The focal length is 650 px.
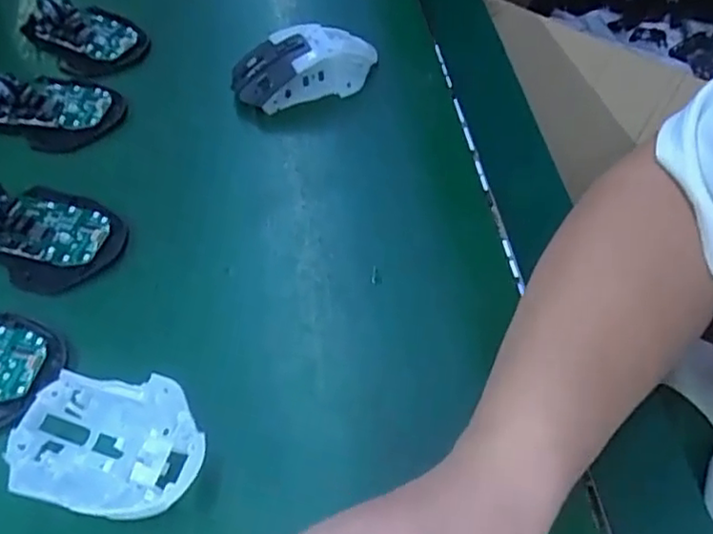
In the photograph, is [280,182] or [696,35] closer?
[280,182]

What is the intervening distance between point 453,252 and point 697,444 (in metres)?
0.200

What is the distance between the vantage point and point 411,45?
0.540 m

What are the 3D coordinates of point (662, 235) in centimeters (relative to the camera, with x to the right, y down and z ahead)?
(14.9, -1.6, 31.9)

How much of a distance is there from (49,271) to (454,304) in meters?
0.260

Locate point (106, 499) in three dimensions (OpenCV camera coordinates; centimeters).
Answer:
(-12.6, 11.7, 32.8)

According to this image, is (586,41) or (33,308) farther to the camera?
(586,41)

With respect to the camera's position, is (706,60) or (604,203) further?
(706,60)

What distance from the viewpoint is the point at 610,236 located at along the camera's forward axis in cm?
33.3

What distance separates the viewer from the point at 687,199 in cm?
32.2

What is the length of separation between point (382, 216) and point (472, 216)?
0.062 metres

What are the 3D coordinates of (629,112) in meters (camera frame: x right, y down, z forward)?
(0.256, -0.145, 0.613)

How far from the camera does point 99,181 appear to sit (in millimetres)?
469

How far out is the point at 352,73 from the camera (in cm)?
50.4

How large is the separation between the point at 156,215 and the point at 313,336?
14.5cm

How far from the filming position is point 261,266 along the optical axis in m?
0.422

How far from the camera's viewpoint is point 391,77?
1.687 feet

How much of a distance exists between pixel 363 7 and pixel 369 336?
34.6 cm

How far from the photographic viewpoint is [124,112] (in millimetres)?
509

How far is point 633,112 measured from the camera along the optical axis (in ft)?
2.008

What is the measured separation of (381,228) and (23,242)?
0.775 feet

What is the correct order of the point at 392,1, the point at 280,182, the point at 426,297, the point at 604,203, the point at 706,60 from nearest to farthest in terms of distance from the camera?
1. the point at 604,203
2. the point at 426,297
3. the point at 280,182
4. the point at 392,1
5. the point at 706,60

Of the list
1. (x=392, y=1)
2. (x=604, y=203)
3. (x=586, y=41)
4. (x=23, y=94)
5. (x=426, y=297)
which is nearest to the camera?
(x=604, y=203)
